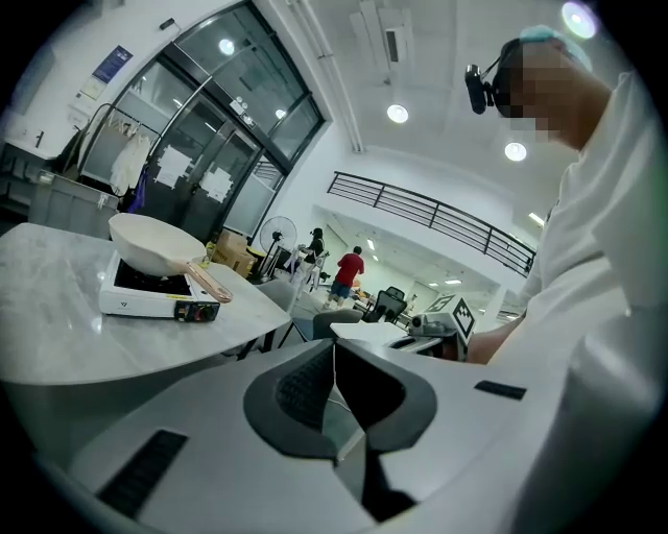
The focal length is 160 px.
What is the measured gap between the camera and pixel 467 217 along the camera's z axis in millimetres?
3160

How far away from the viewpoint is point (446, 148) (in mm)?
2898

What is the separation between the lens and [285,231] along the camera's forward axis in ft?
10.175

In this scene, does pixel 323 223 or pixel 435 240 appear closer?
pixel 435 240

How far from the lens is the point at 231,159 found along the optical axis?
88.94 inches

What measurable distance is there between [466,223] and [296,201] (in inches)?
169.52

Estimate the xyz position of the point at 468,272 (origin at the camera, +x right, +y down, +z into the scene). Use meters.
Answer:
(3.512, 0.187, 3.371)

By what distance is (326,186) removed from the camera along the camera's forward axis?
4.495 m

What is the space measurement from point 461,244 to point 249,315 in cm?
438.3

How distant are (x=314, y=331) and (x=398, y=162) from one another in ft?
16.329

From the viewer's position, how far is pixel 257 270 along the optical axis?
10.810ft

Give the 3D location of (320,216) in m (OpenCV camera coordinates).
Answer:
(-0.387, -1.593, 4.960)

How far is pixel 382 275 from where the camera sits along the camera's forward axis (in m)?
6.738

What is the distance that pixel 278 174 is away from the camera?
134.39 inches

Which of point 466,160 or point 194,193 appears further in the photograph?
point 466,160

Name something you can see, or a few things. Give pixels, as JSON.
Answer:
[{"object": "pan", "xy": [158, 242]}]

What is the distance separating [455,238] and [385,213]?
6.091 feet

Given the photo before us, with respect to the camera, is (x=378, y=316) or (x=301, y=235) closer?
(x=378, y=316)
